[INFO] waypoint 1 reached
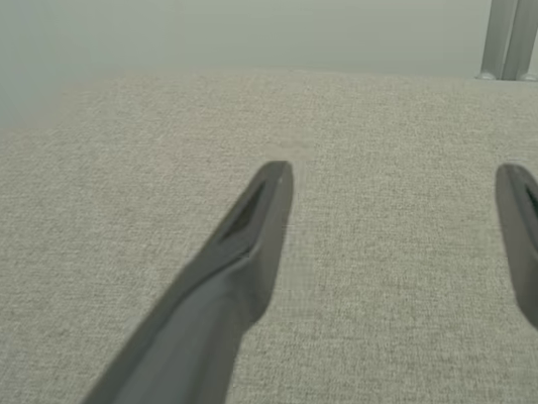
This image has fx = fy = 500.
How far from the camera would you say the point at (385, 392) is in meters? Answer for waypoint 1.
0.197 m.

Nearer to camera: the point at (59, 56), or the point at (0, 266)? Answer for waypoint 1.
The point at (0, 266).

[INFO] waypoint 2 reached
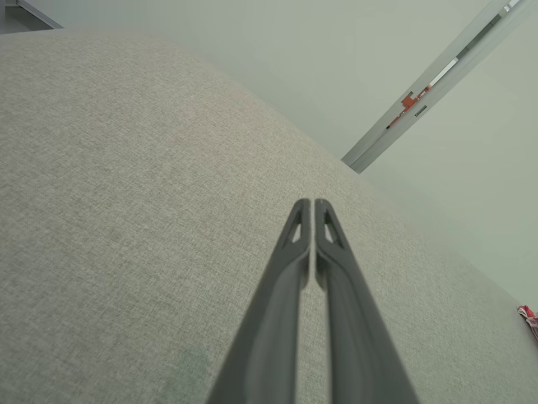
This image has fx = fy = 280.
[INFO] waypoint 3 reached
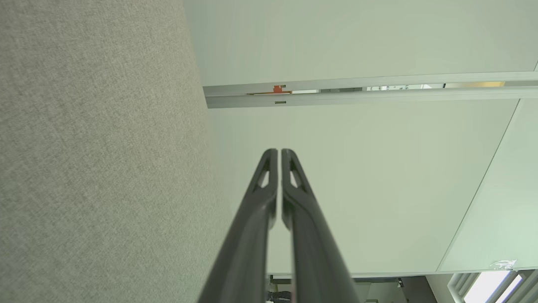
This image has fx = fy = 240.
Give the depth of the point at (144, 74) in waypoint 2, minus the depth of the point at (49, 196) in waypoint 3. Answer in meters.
0.167 m.

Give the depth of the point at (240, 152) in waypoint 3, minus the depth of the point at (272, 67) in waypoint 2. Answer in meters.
0.176 m.

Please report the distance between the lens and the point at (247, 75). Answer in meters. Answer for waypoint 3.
0.709 m.

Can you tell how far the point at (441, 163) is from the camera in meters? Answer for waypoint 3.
0.833 m.

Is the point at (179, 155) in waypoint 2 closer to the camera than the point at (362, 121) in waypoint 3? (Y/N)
Y.

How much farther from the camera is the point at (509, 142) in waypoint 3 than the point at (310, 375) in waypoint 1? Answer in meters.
0.568 m.

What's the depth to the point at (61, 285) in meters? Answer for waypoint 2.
0.158 m.

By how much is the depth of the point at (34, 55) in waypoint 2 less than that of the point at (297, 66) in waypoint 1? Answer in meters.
0.508 m.

